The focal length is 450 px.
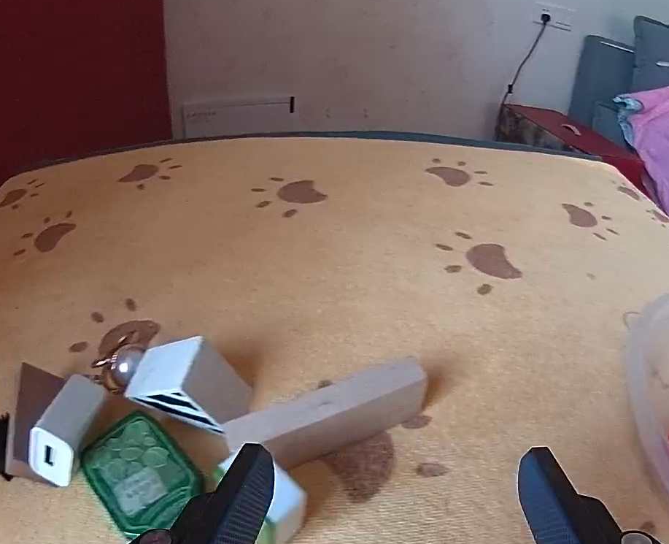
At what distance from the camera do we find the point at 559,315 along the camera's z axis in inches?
10.45

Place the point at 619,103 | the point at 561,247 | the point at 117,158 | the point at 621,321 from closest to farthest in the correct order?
the point at 621,321 < the point at 561,247 < the point at 117,158 < the point at 619,103

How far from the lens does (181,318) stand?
256 millimetres

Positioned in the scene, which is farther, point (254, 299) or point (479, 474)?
point (254, 299)

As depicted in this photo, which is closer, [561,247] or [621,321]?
[621,321]

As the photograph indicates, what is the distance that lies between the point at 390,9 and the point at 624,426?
1552 millimetres

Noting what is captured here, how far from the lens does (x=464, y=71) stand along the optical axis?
1511mm

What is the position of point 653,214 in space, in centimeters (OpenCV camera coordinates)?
(34.7, -7.7, 40.6)

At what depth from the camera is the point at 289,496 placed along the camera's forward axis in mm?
135

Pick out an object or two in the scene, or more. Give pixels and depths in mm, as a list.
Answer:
- green case (141, 474): 157 mm
- white charger (61, 434): 149 mm
- small white-green box (287, 507): 132 mm
- wooden block (331, 416): 174 mm
- pearl trinket (127, 365): 205 mm
- table (320, 248): 312 mm

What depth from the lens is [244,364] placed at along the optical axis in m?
0.23

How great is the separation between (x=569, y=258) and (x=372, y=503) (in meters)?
0.25

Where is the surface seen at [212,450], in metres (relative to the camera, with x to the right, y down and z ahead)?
(-0.057, 0.079, 0.189)

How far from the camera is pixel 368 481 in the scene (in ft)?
0.58

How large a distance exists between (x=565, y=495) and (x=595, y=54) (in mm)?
1871

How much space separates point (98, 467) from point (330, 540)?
103 millimetres

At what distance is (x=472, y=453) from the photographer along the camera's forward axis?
188mm

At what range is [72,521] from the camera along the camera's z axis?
0.15 metres
